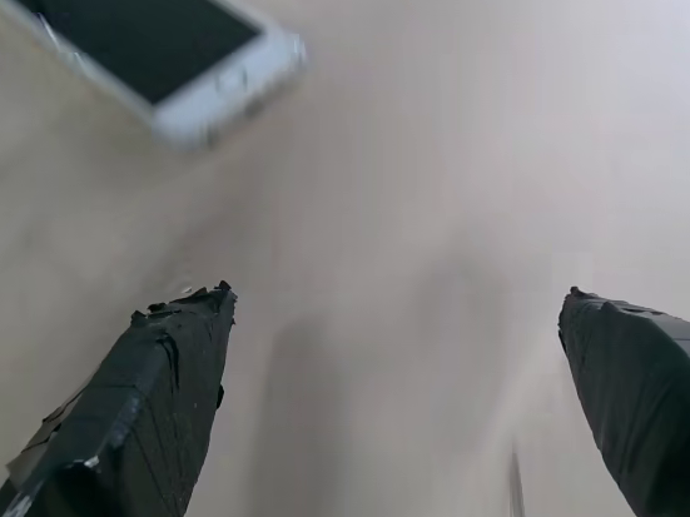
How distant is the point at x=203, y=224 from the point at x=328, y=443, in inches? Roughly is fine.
3 inches
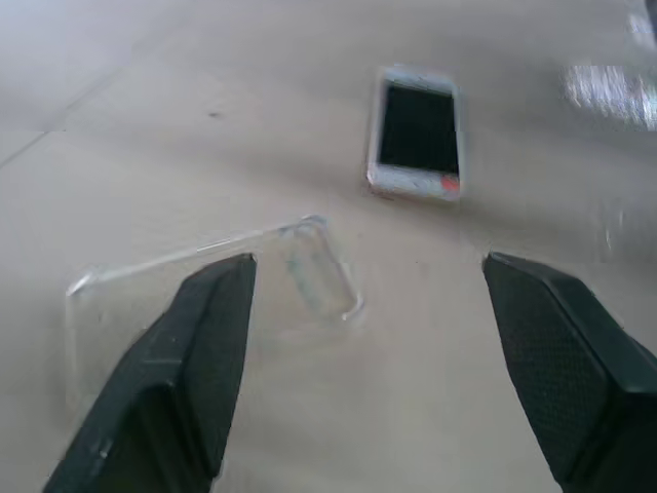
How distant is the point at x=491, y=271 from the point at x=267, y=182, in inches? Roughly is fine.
6 inches
